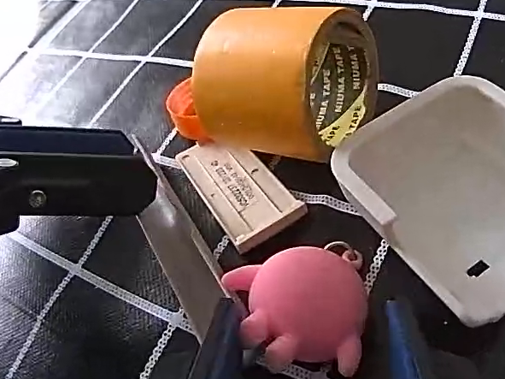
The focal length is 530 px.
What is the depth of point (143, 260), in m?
0.160
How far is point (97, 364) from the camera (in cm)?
14.0
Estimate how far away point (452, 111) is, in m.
0.144
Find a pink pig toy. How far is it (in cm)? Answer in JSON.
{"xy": [315, 300], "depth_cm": 11.5}
